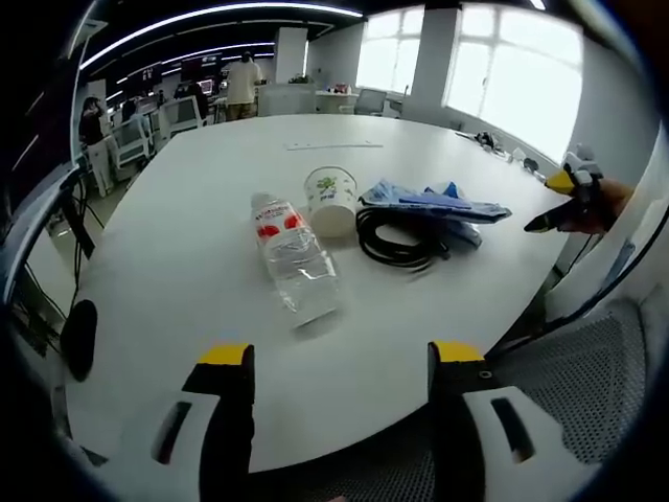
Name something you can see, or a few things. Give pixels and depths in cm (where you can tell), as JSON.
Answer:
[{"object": "red-and-white label", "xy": [278, 222], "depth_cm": 20.3}, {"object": "large white round table", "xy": [209, 178], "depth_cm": 38.1}, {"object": "thin pale strip", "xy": [333, 145], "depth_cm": 57.1}, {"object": "coiled black cable", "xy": [399, 235]}]

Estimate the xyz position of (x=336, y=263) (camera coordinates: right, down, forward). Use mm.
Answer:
(-6, 16, 248)

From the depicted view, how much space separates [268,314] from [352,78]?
17.212ft

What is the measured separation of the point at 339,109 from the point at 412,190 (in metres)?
3.13

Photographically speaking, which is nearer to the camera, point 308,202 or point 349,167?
point 308,202

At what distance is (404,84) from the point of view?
109.62 inches

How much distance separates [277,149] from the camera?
524mm

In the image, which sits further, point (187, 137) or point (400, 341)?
point (187, 137)

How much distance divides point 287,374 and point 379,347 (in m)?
0.08

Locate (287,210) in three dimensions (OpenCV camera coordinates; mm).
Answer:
(-54, -39, 218)

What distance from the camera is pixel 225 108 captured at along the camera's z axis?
2112 mm

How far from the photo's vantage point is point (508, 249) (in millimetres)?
313

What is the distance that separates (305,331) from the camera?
185 mm

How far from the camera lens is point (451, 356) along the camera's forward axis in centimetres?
8.6

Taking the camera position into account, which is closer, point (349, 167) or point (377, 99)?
point (349, 167)

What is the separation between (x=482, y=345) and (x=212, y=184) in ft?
1.62

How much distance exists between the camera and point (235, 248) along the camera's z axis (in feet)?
0.81

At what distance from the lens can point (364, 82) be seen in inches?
141.48
